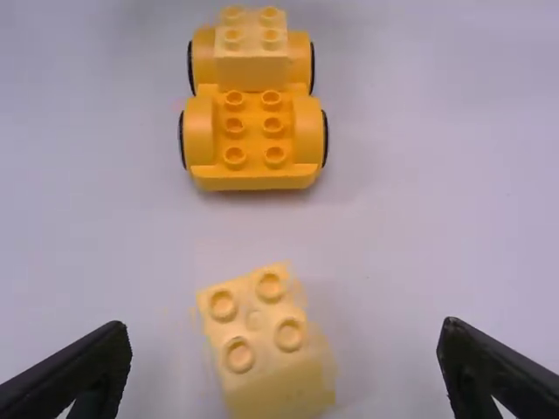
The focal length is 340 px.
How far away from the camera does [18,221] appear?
14.2 centimetres

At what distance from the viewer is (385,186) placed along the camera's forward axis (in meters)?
0.160

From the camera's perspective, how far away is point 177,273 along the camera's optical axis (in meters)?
0.135

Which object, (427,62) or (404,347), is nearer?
(404,347)

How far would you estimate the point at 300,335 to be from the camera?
3.96 inches

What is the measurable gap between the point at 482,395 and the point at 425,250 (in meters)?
0.071

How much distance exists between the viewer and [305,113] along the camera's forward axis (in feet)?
0.449

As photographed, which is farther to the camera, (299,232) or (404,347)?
(299,232)

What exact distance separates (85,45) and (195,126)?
0.123 meters

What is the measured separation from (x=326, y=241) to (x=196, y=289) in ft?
0.183

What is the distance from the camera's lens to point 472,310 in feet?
0.438

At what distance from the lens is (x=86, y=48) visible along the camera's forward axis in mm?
198

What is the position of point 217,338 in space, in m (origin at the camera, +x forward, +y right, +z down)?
(0.100, -0.018, 0.037)

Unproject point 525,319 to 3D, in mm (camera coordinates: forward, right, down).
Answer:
(133, 96, 41)

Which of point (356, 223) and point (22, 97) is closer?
point (356, 223)

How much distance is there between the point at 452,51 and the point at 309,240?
0.163 metres

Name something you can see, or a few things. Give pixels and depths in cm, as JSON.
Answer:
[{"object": "loose yellow block", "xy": [271, 354], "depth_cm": 9.8}, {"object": "yellow brick", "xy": [251, 60], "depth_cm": 14.3}]

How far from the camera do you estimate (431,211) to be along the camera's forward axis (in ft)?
0.508
